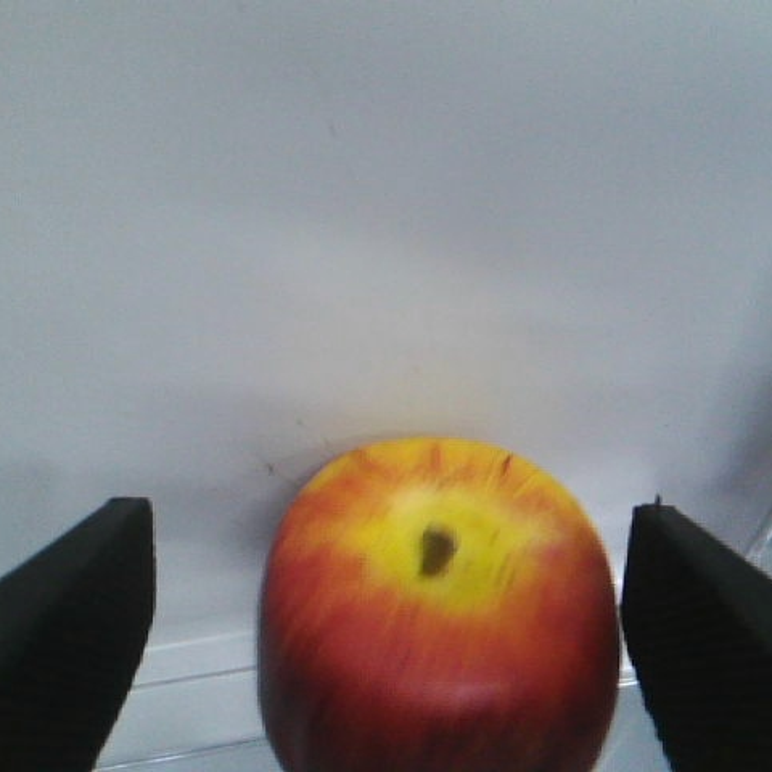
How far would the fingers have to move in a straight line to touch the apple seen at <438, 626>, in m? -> 0.013
